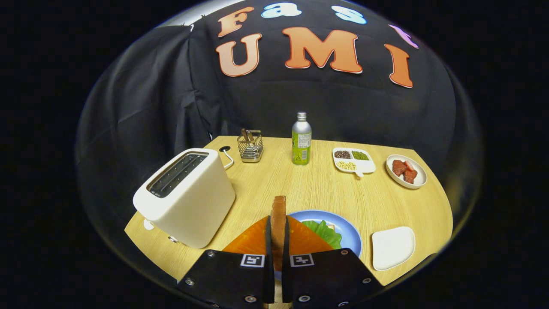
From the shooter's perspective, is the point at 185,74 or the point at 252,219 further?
the point at 185,74

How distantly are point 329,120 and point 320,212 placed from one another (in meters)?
0.540

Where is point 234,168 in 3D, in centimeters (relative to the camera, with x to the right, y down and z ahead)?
(-15.2, 3.1, 47.8)

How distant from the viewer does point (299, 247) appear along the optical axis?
0.268ft

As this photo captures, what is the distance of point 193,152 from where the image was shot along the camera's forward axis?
0.281 m

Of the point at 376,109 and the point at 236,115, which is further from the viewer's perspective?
the point at 236,115

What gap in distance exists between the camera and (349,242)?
0.213m

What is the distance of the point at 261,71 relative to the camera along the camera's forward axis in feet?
1.894

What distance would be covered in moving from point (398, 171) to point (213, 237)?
1.998ft

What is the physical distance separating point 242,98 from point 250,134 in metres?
0.462

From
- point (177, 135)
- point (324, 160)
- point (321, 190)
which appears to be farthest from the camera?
point (177, 135)

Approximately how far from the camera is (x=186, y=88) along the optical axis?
63.7cm

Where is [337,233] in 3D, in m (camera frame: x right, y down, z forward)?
(0.119, 0.168, 0.230)

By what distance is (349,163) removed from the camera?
0.452 m

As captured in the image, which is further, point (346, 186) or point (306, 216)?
point (346, 186)

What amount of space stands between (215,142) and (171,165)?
46.0cm

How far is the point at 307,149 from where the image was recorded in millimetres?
449

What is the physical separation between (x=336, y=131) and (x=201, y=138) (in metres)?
0.859

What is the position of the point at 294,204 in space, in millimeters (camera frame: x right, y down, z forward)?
(42, 127, 337)

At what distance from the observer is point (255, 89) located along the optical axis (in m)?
0.659

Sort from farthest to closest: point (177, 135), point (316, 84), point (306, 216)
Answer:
point (177, 135) → point (316, 84) → point (306, 216)

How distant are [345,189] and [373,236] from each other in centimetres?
18.4

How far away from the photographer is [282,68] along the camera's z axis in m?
0.540
